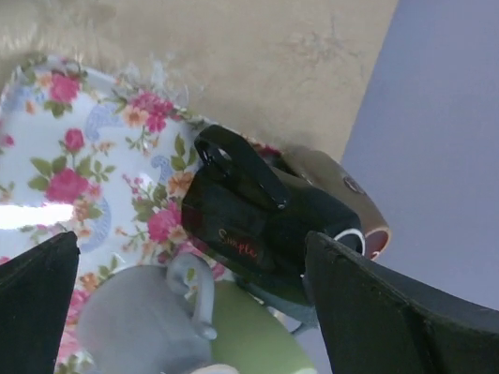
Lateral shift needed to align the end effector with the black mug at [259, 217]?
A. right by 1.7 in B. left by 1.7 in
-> A
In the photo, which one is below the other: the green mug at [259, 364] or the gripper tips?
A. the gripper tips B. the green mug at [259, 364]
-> B
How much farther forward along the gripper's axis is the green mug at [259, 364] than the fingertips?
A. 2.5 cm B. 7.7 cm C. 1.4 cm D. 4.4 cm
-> A
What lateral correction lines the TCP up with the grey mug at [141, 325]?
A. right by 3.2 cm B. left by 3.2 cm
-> B
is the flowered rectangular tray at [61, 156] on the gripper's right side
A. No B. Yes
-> A
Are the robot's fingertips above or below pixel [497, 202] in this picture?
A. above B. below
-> B
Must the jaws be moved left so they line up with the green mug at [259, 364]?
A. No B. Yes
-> A
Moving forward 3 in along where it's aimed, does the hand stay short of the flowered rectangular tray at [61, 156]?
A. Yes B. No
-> A
